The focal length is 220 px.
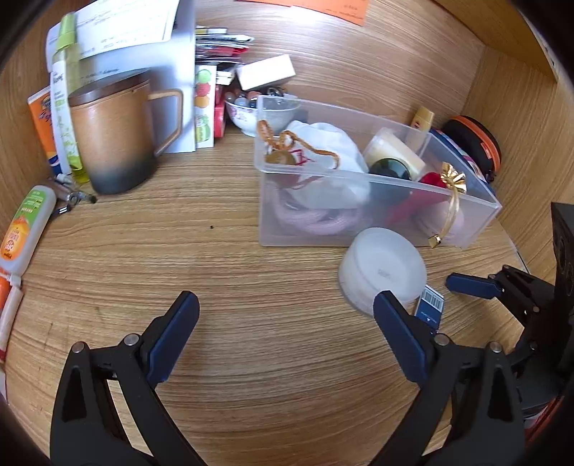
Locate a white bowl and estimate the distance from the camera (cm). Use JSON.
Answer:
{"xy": [258, 111], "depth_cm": 17.1}

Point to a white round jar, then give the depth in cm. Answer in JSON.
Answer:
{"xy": [384, 269], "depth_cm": 13.6}

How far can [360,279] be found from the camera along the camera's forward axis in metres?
0.131

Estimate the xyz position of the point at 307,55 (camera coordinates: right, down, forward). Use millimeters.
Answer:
(34, -284, 270)

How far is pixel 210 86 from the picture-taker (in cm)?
19.7

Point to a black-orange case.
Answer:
(474, 143)

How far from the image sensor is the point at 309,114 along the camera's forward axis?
0.237 meters

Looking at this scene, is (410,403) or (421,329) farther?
(410,403)

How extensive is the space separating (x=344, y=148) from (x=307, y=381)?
0.154 metres

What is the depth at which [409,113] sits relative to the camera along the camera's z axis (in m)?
0.365

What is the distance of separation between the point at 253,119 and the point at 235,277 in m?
0.203

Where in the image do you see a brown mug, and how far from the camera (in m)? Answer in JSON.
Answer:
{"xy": [115, 136], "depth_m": 0.135}

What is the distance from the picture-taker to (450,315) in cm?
14.9

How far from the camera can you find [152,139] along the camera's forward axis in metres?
0.182

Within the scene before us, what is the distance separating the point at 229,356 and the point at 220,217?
0.114 meters

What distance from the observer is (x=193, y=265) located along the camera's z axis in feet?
0.483

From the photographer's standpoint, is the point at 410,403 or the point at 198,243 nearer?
the point at 410,403

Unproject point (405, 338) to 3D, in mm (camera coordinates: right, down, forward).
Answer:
(49, 44, 74)

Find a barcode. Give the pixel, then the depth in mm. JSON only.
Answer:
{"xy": [433, 301], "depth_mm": 149}

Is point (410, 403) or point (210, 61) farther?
point (210, 61)

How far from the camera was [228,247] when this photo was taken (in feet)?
0.537

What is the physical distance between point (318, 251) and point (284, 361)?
9.1 centimetres

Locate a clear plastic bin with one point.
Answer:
[477,215]
